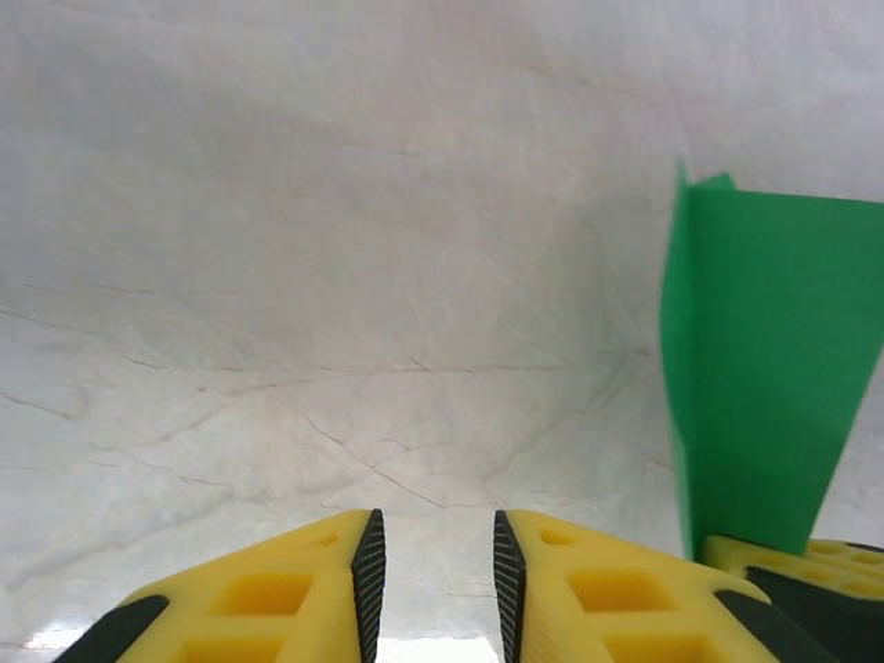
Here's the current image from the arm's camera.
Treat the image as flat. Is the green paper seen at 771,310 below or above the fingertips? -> Above.
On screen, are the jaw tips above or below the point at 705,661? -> Above.
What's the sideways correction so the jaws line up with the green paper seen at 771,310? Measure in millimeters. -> 95 mm to the right.
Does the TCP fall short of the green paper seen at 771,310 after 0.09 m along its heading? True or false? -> false
